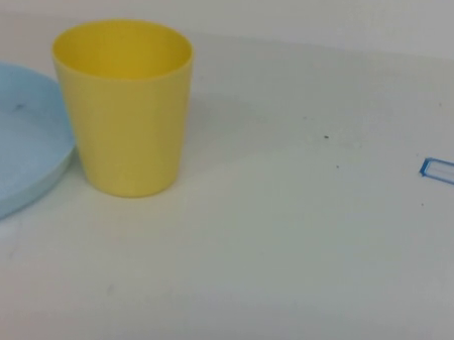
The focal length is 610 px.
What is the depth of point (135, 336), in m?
0.300
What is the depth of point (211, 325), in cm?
30.8
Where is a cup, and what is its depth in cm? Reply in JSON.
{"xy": [126, 106], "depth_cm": 32.5}
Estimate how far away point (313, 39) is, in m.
0.551
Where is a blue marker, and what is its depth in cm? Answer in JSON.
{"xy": [451, 174], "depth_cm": 41.8}
